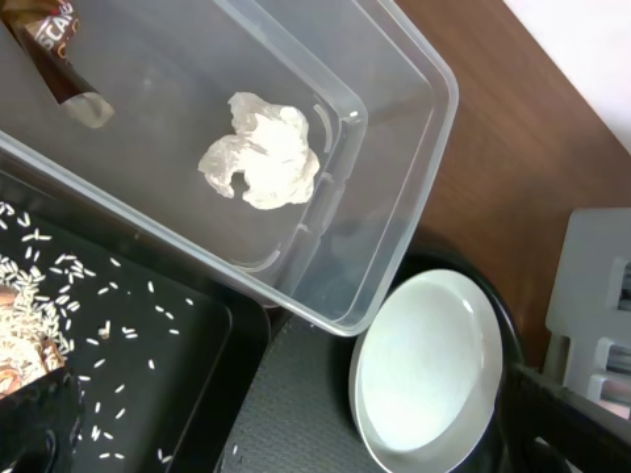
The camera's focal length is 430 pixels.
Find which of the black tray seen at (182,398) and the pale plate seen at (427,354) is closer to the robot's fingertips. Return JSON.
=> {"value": "black tray"}
